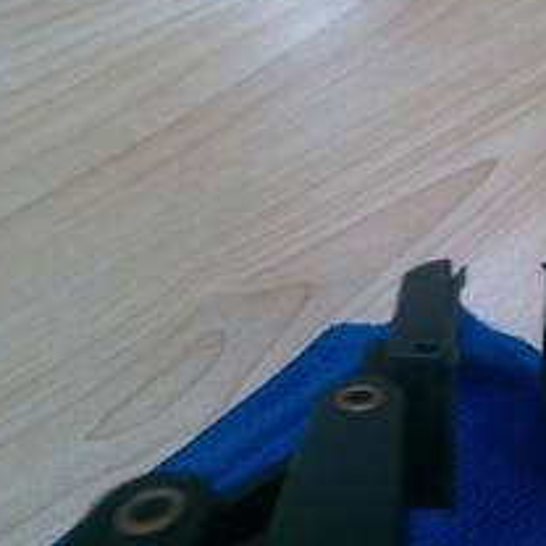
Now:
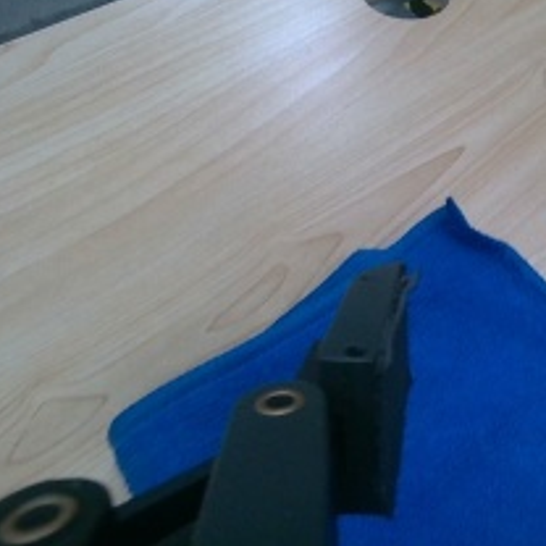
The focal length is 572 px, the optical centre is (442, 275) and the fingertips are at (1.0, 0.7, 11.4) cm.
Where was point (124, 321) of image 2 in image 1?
out of view
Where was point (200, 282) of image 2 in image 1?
[86, 352]
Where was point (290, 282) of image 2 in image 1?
[226, 361]
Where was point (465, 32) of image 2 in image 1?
out of view
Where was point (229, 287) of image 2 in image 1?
[131, 364]
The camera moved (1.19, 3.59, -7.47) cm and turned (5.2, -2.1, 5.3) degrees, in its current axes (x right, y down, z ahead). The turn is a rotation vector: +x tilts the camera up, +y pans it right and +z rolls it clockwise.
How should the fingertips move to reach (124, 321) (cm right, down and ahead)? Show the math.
Same point in image 1: out of view, so can't triangulate
Depth: about 20.0 cm
Right of the camera = (x - centre x) * depth / focal length = (124 - 442) * 20.0 / 572 = -11.1 cm
Down from the camera = (y - centre y) * depth / focal length = (321 - 275) * 20.0 / 572 = 1.6 cm
From the fingertips = (right, down, depth) - fingertips = (-11.1, 1.6, 20.0) - (1.0, 0.7, 11.4) = (-12.1, 0.9, 8.6) cm
Would the fingertips close on that exact spot? no
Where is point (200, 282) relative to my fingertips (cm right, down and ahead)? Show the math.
Same point in image 1: (86, 352)
Lens distortion: small
Without the rotation = (86, 352) rotated by (-5.2, 2.1, -5.3) degrees = (119, 435)
Parallax in y = 435 - 282 = 153 px
Pixels from centre = 435 - 275 = 160 px
Depth = (focal length * move down - pixels from centre * move ahead) / parallax = (572 * 3.59 - 160 * (-7.47)) / 153 = (2053.48 - (-1195.2)) / 153 = 3248.68 / 153 = 21.2 cm
Right of the camera = (x - centre x) * depth / focal length = (200 - 442) * 21.2 / 572 = -9.0 cm
Down from the camera = (y - centre y) * depth / focal length = (282 - 275) * 21.2 / 572 = 0.3 cm
From the fingertips = (right, down, depth) - fingertips = (-9.0, 0.3, 21.2) - (1.0, 0.7, 11.4) = (-10.0, -0.4, 9.8) cm
Would the fingertips close on that exact spot? no
